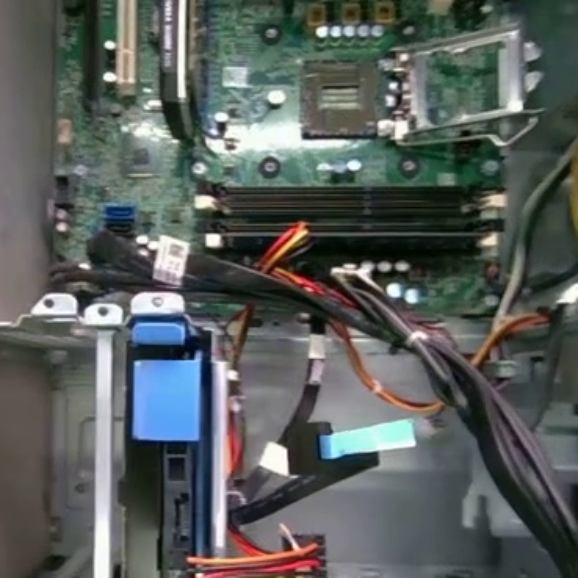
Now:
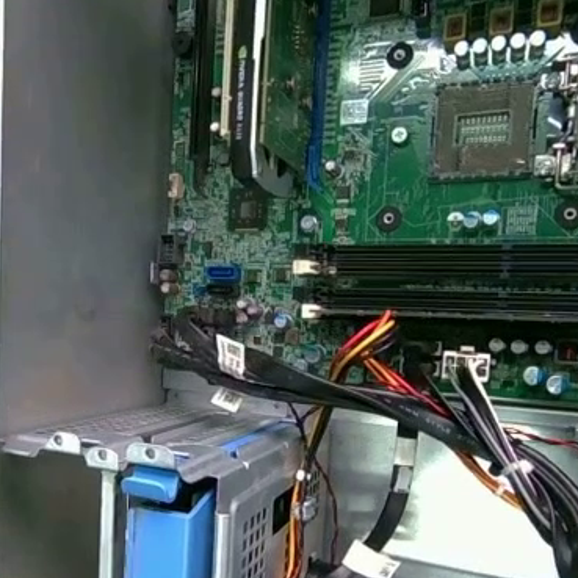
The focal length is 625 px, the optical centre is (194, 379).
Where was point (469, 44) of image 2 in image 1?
[328, 29]
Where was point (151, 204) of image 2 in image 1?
[44, 146]
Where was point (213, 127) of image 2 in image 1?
[107, 77]
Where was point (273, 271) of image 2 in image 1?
[167, 213]
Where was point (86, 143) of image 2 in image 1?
[7, 58]
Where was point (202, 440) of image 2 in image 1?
hidden
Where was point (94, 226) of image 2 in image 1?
[11, 143]
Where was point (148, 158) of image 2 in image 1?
[43, 99]
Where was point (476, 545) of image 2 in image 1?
hidden
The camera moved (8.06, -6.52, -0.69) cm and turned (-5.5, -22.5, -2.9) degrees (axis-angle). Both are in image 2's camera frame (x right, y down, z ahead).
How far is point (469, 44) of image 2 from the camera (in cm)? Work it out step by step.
Match in image 1: (328, 29)
Lens distortion: small
Corrected for the turn = (328, 29) rotated by (5.5, 22.5, 2.9) degrees = (674, -122)
Disparity in x = 674 − 469 = 205 px
Pixels from centre = 674 − 194 = 480 px
Depth = (focal length × move right − pixels from centre × move ahead) ÷ disparity = (625 × 8.06 − 480 × (-0.69)) ÷ 205 = (5037.5 − (-331.2)) ÷ 205 = 5368.7 ÷ 205 = 26.2 cm
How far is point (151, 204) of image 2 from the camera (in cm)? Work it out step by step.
Match in image 1: (44, 146)
Lens distortion: small
Corrected for the turn = (44, 146) rotated by (5.5, 22.5, 2.9) degrees = (306, 76)
Disparity in x = 306 − 151 = 155 px
Pixels from centre = 306 − 194 = 112 px
Depth = (focal length × move right − pixels from centre × move ahead) ÷ disparity = (625 × 8.06 − 112 × (-0.69)) ÷ 155 = (5037.5 − (-77.28)) ÷ 155 = 5114.78 ÷ 155 = 33.0 cm
